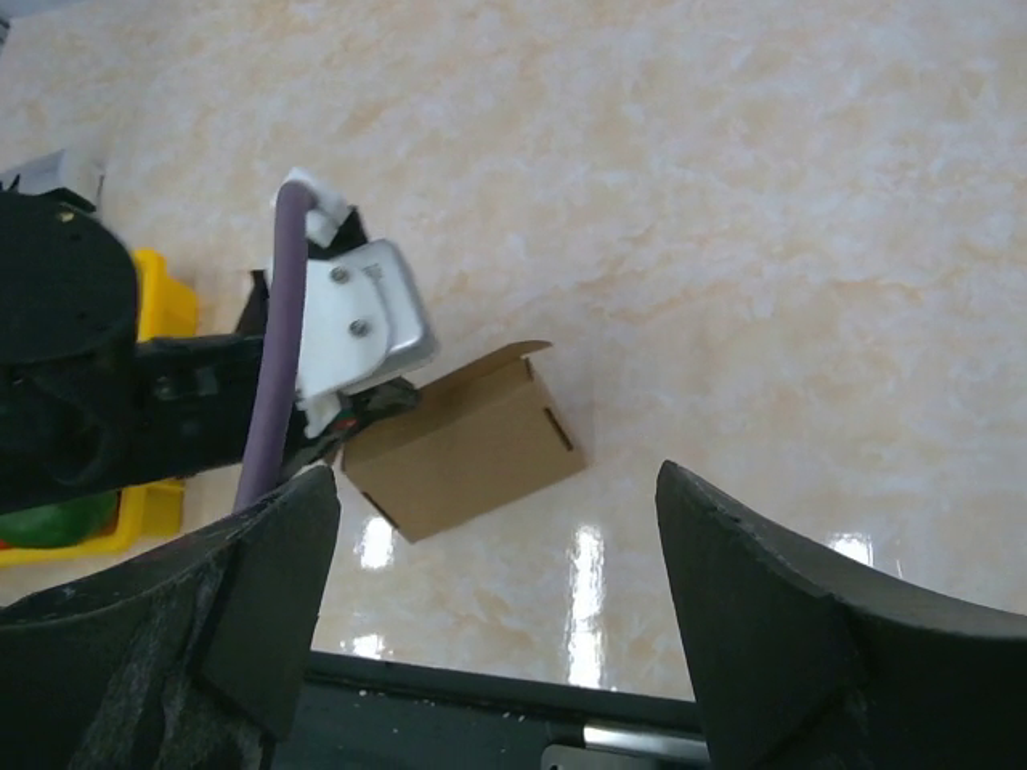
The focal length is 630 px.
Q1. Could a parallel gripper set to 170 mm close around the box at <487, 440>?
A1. Yes

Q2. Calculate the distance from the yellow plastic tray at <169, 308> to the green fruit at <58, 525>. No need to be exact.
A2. 192 mm

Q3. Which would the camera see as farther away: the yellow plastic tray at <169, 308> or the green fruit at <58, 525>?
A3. The yellow plastic tray

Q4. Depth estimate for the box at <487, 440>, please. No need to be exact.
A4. 378 mm

